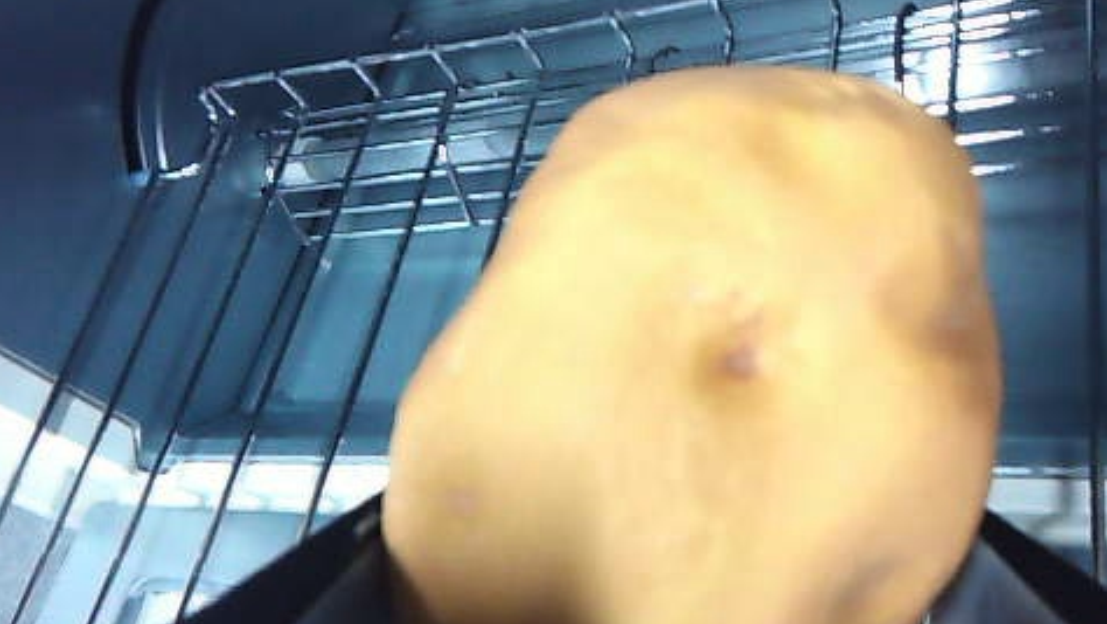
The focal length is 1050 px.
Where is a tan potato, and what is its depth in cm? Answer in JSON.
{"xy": [694, 433], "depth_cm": 8.9}
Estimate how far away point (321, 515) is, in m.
0.243
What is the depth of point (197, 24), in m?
0.292
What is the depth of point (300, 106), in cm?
31.5
